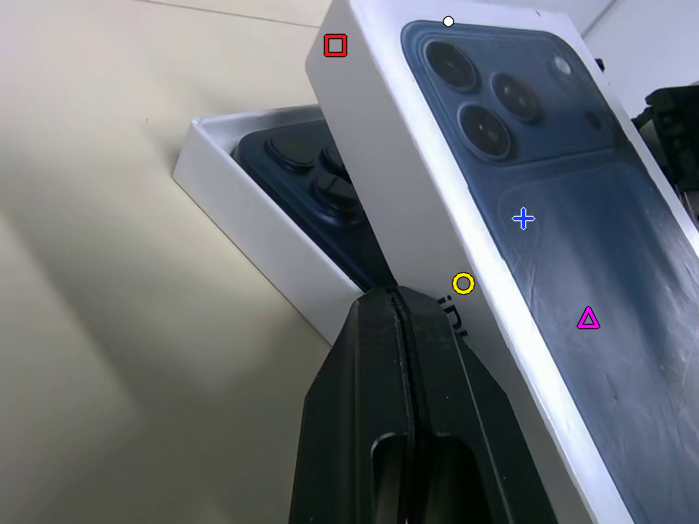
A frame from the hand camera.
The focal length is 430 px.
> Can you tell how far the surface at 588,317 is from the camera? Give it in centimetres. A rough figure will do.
about 10 centimeters
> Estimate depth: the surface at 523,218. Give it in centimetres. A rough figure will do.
about 10 centimeters
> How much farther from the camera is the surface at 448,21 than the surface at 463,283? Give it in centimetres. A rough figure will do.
about 3 centimeters
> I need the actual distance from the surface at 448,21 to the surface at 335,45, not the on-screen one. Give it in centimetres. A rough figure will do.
about 4 centimeters
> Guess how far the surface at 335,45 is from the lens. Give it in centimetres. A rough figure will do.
about 10 centimeters
